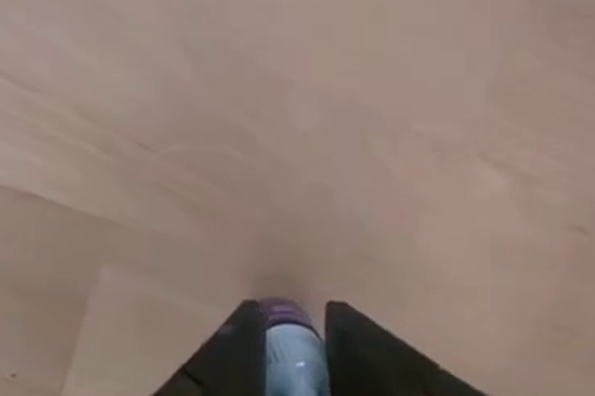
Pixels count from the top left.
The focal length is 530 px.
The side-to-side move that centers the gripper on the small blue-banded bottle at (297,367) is 0.3 centimeters left.
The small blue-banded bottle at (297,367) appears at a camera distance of 9.2 centimeters.
